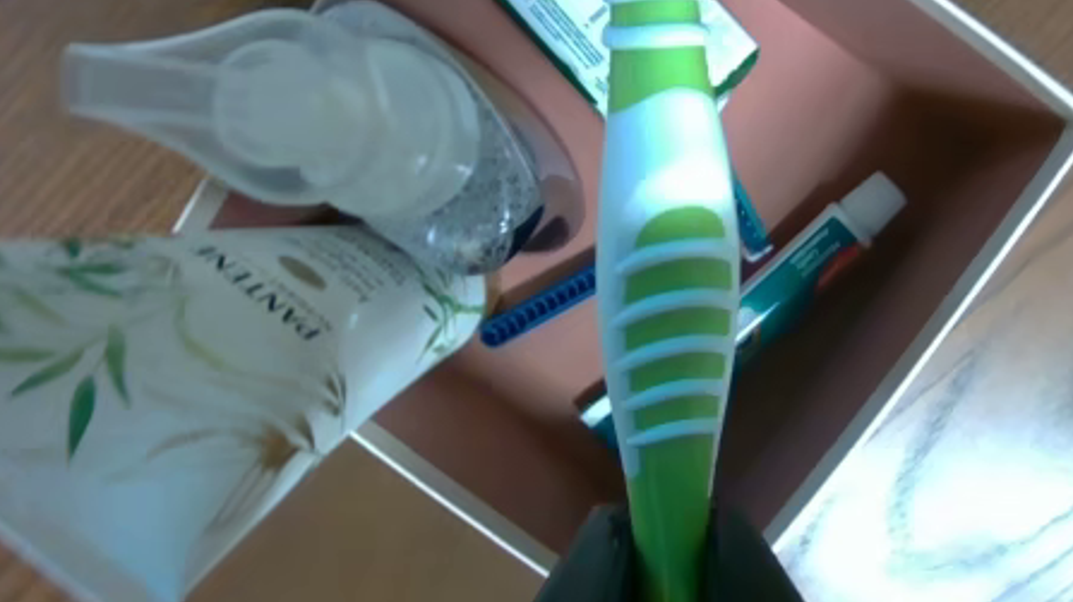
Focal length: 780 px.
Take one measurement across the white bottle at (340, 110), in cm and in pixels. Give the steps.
Real size ≈ 9.2 cm
Edge pixels: (154, 41), (539, 184)
Apparent size = √((539 - 154)² + (184 - 41)²) = 411 px
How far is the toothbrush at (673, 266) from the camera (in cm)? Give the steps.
Real size ≈ 1.4 cm
Edge pixels: (598, 266), (738, 266)
Apparent size = 738 - 598 = 140 px
Distance from the camera = focal length · real size / apparent size = 780 · 1.4 / 140 = 7.8 cm
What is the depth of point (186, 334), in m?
0.143
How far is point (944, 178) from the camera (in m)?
0.285
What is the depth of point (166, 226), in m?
0.313
